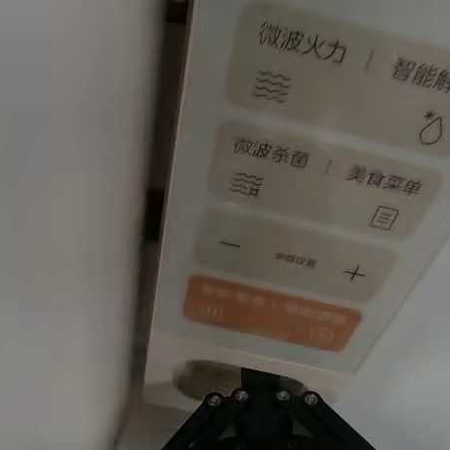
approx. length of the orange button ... 5.8 cm
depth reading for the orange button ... 13.1 cm
